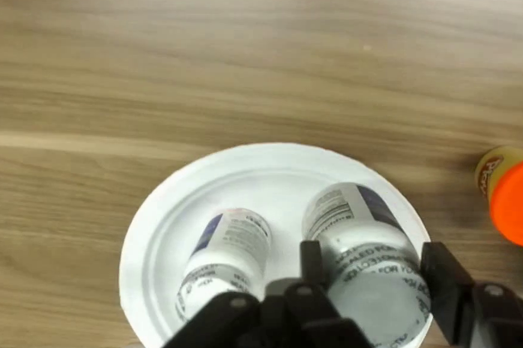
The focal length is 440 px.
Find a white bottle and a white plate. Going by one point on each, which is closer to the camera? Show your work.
White bottle: at (228, 258), depth ≈ 24.2 cm
White plate: at (260, 177), depth ≈ 28.5 cm
Comparison: 24.2 < 28.5
Closer to the camera: white bottle
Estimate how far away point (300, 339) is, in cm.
10.6
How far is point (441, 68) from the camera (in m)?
0.26
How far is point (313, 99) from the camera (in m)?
0.27
